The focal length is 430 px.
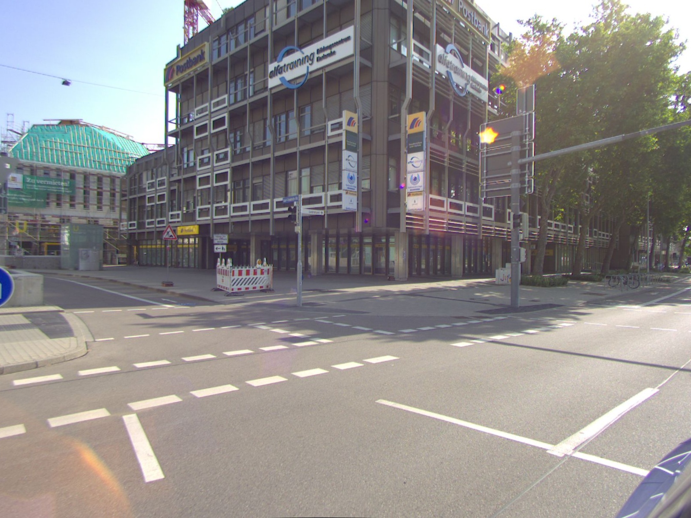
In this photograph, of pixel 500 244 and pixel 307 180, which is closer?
pixel 307 180

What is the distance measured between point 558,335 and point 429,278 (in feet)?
62.5

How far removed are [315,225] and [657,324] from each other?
19.2 m

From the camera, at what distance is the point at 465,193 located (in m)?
29.4

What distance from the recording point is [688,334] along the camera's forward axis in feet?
31.8

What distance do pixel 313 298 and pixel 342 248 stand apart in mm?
18986

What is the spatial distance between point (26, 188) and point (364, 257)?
154 feet

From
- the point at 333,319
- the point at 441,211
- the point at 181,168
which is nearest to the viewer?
the point at 333,319

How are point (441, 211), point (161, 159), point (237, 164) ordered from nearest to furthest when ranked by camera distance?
point (441, 211)
point (237, 164)
point (161, 159)

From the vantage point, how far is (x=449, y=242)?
36636mm

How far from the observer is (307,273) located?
33.2 metres

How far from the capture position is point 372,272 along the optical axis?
3294cm

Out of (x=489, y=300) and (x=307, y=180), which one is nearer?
(x=489, y=300)

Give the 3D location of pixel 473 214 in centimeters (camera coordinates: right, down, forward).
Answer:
(953, -323, 3259)

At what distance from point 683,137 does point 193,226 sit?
34.5 metres

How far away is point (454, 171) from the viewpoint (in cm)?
3041

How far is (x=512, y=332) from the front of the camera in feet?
31.8

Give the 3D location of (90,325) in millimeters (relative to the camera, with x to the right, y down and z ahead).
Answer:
(-5757, 1450, 9417)

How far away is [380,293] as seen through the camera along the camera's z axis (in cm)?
1823

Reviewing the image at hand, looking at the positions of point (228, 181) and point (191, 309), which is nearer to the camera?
point (191, 309)

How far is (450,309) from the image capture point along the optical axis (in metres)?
14.0

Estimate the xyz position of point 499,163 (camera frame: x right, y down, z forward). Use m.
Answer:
(5.78, -3.47, 16.41)

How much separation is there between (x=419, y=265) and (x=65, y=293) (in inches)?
926
